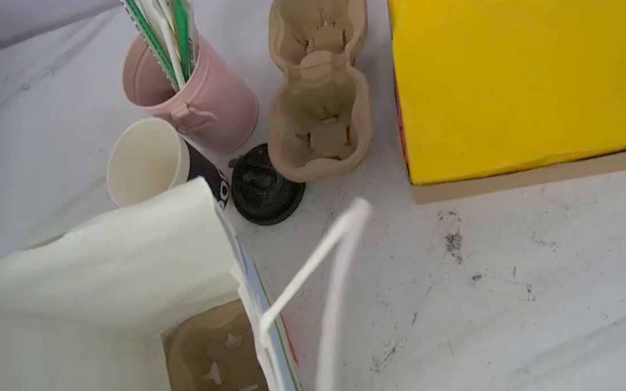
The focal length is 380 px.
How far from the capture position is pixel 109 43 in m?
0.604

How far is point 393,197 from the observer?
386 millimetres

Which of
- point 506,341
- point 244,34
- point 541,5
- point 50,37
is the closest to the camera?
point 506,341

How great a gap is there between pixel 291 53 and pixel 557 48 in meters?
0.251

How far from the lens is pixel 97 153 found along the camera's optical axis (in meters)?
0.556

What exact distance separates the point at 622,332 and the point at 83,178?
638 millimetres

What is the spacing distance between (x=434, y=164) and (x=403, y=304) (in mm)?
125

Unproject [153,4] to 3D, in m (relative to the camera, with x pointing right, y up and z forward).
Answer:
(-0.146, 0.162, 0.370)

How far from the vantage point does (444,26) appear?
364mm

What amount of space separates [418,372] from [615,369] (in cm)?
15.1

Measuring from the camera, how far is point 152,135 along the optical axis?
388 mm

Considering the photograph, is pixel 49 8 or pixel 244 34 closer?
pixel 244 34

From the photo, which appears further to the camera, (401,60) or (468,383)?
(401,60)

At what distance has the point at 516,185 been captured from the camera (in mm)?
334

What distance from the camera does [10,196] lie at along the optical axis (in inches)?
23.66

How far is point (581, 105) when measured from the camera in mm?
307

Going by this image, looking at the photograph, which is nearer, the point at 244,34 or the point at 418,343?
the point at 418,343

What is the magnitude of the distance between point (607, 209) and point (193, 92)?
0.379 metres

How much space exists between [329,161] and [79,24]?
52.4 cm

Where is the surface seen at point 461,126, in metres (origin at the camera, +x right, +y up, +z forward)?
(0.128, 0.055, 0.336)

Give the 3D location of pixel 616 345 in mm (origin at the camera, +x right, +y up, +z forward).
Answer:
(240, -112, 291)

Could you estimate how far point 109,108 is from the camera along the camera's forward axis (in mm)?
570

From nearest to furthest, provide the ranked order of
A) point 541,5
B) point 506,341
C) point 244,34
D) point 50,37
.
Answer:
point 506,341, point 541,5, point 244,34, point 50,37
